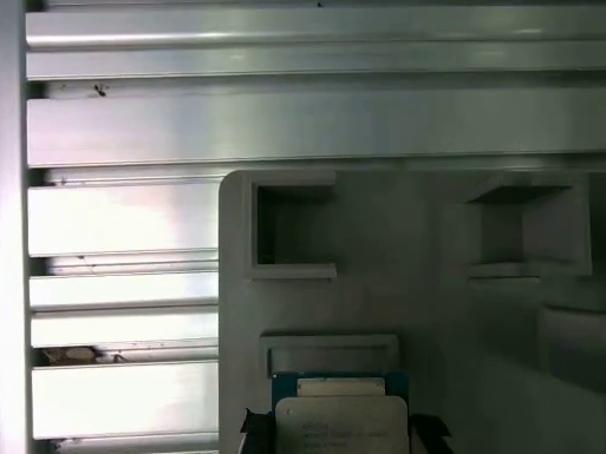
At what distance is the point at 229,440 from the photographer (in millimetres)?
195

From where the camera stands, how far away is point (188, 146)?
0.702 ft

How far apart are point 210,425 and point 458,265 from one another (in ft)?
0.425

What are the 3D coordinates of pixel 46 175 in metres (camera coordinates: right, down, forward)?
(-0.115, -0.023, 0.213)

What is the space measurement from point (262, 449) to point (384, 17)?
0.193 meters

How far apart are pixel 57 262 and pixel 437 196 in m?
0.172

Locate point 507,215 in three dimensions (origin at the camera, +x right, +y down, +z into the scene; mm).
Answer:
(91, -5, 206)

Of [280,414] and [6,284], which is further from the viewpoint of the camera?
[6,284]

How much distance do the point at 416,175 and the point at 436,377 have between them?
0.090 meters

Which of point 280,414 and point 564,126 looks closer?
point 280,414

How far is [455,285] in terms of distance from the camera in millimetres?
203

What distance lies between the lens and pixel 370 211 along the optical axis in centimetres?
20.6

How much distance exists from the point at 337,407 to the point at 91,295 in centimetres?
12.4

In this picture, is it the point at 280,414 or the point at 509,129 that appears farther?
the point at 509,129

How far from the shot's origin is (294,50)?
220mm

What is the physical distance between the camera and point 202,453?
0.199 metres

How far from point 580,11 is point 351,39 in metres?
0.111

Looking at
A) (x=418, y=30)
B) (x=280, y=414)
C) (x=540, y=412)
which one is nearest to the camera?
(x=280, y=414)

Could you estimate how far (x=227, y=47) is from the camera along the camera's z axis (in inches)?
8.64

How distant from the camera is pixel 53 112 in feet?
0.701

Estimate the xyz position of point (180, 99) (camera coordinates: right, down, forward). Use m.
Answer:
(-0.055, -0.057, 0.216)

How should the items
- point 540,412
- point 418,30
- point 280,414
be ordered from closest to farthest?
point 280,414, point 540,412, point 418,30

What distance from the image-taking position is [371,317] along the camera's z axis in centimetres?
20.1
